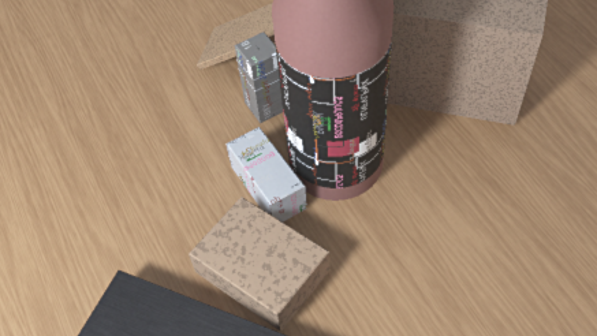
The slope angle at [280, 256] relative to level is 0°.
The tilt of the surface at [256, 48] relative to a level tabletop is 0°.
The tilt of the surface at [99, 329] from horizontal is 0°.
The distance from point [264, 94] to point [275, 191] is 8.2 centimeters.
